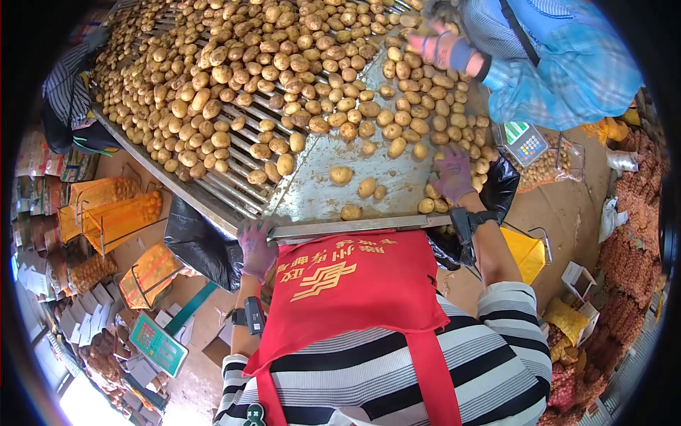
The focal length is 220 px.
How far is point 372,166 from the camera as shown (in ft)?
1.756

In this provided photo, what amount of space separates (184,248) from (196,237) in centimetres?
6.6

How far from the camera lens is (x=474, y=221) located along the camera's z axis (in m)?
0.370

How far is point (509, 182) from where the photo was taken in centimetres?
65.4

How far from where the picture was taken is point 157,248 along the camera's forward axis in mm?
941

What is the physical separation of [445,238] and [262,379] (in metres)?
0.686

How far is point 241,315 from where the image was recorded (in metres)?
0.363

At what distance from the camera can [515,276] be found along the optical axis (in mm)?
284

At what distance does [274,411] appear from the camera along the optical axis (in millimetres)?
141

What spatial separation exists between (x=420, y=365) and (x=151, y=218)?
6.245ft

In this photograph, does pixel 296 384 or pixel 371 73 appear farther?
pixel 371 73

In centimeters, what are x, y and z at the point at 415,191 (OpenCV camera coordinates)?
(19.1, -9.0, 55.2)

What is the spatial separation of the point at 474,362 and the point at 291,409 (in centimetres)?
17.2

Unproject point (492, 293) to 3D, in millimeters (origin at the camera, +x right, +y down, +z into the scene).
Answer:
(212, 97, 248)

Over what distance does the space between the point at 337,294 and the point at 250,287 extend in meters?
0.253

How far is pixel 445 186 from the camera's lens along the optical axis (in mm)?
458

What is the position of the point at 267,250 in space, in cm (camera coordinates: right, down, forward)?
(-16.6, 5.3, 45.5)

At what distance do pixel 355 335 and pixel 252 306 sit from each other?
26.0 centimetres

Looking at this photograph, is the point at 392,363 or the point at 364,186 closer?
the point at 392,363

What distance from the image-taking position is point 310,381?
0.166 meters
